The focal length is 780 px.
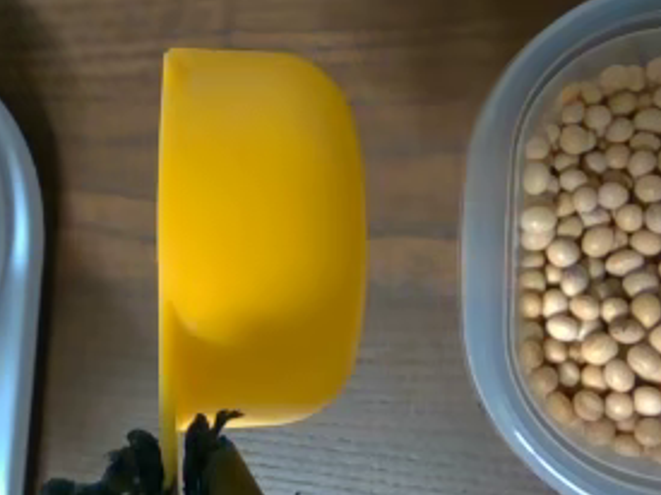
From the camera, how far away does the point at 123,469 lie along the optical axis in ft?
0.289

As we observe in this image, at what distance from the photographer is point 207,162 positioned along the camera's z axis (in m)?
0.101

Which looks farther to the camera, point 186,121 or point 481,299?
point 481,299

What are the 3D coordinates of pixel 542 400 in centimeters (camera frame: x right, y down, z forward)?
(4.6, 3.4, 19.0)

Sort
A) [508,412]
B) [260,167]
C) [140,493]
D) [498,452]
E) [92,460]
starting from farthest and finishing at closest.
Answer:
[92,460], [498,452], [508,412], [260,167], [140,493]

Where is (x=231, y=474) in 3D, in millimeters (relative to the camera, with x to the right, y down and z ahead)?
(-10, 24, 81)

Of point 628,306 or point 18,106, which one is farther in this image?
point 18,106

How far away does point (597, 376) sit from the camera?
0.193 meters

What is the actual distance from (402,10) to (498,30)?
0.030 m

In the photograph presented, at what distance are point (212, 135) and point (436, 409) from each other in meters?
0.173

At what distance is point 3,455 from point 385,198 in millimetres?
158

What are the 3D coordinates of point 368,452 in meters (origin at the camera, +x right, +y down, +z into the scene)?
(0.011, 0.065, 0.258)

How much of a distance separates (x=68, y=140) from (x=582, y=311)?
7.25 inches

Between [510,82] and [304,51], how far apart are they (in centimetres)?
10.1

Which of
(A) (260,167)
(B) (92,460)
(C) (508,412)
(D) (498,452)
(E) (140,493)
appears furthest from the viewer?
(B) (92,460)

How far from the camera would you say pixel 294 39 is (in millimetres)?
266

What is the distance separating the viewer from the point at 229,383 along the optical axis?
0.100 m

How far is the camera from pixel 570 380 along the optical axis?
19.3cm

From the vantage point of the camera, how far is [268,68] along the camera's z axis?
0.366 feet

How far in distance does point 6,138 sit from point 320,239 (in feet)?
0.651

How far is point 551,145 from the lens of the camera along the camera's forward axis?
0.657ft

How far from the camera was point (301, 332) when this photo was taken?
103mm

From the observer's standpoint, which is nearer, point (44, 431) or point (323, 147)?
point (323, 147)
